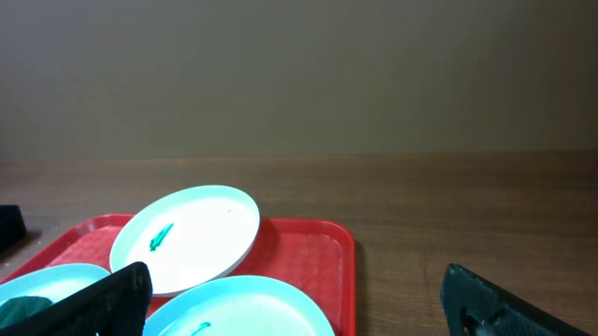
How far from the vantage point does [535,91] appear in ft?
1.645

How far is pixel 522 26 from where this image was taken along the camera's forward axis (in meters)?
0.465

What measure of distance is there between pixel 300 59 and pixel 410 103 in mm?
214

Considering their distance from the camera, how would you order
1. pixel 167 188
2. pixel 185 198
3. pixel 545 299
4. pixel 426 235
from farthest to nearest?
pixel 167 188
pixel 185 198
pixel 426 235
pixel 545 299

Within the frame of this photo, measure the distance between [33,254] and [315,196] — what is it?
1.349 feet

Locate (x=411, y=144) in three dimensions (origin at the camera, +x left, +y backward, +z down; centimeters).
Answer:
(-22.1, -57.9, -4.3)

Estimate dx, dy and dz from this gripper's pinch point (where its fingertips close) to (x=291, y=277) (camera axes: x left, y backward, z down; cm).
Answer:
(0.6, -23.6, 8.6)

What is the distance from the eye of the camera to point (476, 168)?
19.89 inches

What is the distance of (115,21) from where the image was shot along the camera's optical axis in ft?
1.861

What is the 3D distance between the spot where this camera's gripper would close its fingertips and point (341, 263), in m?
0.262

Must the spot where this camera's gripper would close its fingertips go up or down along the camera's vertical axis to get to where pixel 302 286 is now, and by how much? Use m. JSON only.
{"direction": "down", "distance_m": 0.091}

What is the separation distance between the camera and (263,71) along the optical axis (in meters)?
0.563

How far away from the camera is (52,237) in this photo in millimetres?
455

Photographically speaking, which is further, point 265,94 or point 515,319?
point 265,94

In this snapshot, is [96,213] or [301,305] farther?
[96,213]

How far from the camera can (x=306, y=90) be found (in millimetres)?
567

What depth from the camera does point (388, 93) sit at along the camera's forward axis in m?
0.544

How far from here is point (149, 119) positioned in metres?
0.652

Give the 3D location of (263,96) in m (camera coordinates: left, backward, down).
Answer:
(0.064, -0.586, -0.136)

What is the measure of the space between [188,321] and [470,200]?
38.9cm

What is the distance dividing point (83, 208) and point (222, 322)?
39.4 centimetres

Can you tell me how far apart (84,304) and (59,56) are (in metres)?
0.755

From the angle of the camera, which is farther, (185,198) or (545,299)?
(185,198)

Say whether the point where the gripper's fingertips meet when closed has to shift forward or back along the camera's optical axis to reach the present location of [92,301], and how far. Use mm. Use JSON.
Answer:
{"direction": "back", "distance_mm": 26}

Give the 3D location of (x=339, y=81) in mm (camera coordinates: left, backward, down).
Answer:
(-78, -549, -154)

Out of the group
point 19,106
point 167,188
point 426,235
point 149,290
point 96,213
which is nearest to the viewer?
point 149,290

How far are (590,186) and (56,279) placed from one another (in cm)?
70.9
